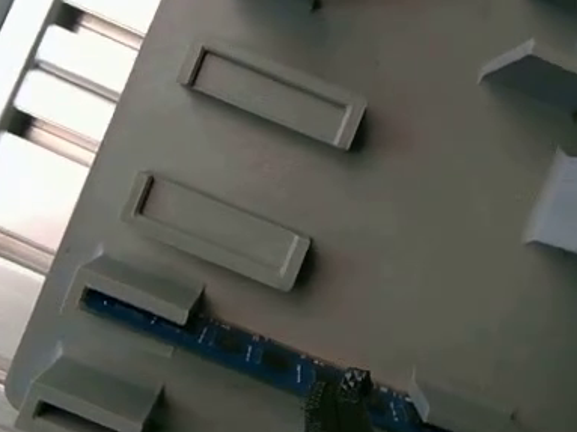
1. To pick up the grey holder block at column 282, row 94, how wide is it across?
About 1.7 centimetres.
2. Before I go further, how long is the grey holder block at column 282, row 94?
About 5.7 centimetres.
